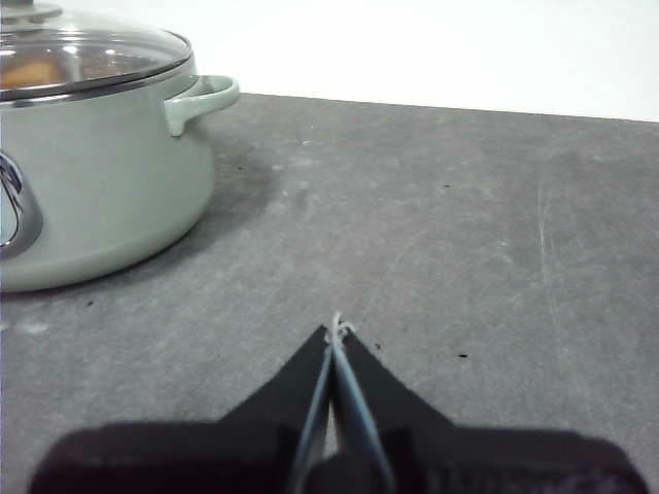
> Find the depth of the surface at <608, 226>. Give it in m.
Depth: 0.420 m.
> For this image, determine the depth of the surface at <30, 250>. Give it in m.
Approximately 0.280 m.
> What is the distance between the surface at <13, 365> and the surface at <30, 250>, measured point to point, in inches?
About 2.7 in.
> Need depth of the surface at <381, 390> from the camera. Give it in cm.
Close to 9.2 cm.
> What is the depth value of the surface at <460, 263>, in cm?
Roughly 36.7 cm from the viewpoint.
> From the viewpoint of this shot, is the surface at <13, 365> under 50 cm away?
yes
